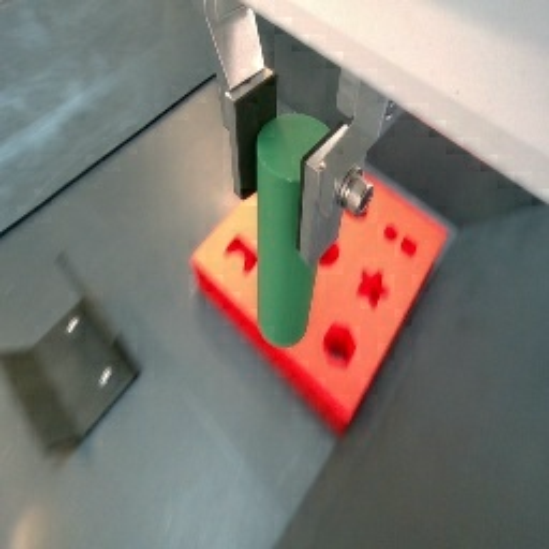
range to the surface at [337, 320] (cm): 37.1
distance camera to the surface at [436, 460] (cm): 27.3
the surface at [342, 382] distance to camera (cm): 34.1
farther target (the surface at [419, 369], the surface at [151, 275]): surface at [151, 275]
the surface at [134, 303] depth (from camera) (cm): 44.4
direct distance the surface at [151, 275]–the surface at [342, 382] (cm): 27.9
